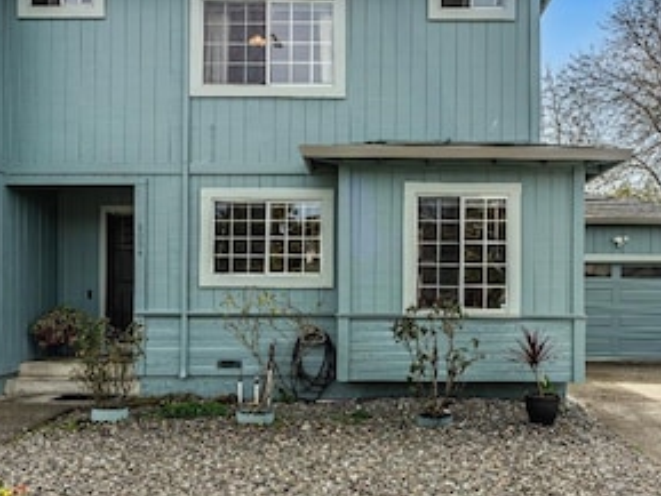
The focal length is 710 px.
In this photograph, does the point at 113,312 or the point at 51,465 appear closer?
the point at 51,465

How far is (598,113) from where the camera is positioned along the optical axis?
2058 centimetres

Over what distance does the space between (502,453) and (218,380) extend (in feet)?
12.6

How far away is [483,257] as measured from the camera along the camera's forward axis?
26.5 feet

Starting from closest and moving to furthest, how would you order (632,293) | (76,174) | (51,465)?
(51,465) < (76,174) < (632,293)

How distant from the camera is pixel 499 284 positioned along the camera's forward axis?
26.6 feet

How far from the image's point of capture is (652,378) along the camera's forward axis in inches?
437

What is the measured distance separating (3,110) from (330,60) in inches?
162

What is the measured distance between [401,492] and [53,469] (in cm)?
286

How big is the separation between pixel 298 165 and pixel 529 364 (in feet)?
11.9

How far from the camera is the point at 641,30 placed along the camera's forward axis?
1993cm

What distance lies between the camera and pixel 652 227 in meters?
12.7

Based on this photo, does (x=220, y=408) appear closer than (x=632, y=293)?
Yes

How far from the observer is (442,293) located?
813 centimetres

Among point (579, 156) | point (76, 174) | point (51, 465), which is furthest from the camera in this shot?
point (76, 174)

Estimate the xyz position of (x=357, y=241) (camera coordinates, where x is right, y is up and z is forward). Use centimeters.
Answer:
(33, 10, 809)

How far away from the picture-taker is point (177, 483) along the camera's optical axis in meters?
5.73

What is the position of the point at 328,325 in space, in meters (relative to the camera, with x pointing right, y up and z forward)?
(-0.01, -0.93, 8.75)

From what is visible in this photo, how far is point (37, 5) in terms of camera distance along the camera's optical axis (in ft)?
29.3

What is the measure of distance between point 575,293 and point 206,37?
5.49m

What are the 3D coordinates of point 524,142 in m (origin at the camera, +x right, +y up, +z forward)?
(2.45, 1.33, 8.66)

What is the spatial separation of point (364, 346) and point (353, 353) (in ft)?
0.50
